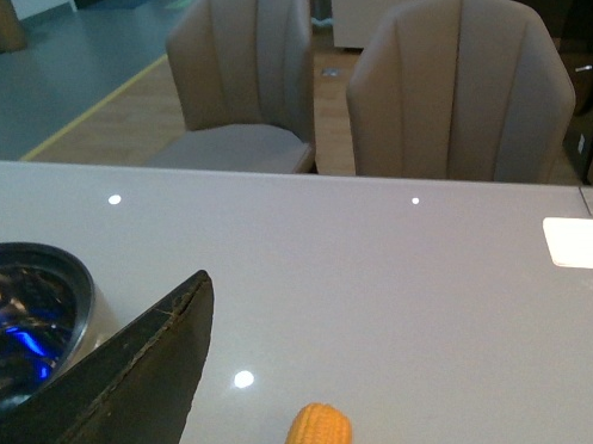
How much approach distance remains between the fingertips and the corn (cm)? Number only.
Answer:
15.2
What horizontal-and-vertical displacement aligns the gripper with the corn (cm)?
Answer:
left 4.9, down 29.6
